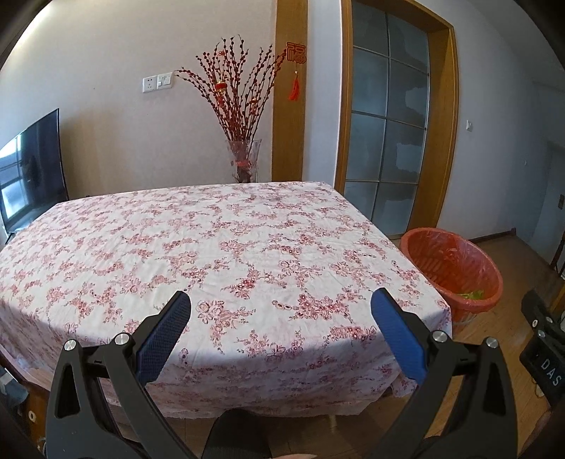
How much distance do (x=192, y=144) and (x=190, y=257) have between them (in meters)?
0.86

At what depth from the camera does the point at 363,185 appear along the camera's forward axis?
5.214 feet

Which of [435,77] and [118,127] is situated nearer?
[118,127]

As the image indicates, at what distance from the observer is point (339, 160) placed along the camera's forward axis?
113.5 centimetres

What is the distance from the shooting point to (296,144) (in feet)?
3.47

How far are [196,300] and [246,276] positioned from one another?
0.08 m

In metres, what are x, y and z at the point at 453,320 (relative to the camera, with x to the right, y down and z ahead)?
(0.323, 0.171, 0.286)

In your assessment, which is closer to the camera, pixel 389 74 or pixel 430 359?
pixel 430 359

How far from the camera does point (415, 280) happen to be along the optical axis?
29.7 cm

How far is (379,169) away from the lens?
1540mm

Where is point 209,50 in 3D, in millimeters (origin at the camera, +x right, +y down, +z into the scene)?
(-355, -879, 752)

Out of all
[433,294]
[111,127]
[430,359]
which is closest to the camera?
[430,359]

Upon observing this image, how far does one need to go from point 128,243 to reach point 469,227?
2.65 m

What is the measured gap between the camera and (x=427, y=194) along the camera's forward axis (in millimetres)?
1540

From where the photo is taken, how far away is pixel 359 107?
1.29m

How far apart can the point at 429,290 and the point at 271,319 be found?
9.75 inches

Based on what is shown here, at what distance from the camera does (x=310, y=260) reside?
0.35m

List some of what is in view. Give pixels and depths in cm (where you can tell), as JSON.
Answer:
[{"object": "red hanging charm", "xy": [296, 53], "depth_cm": 44.3}, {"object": "table", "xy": [211, 247], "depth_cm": 36.5}, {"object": "dark television", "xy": [31, 172]}]
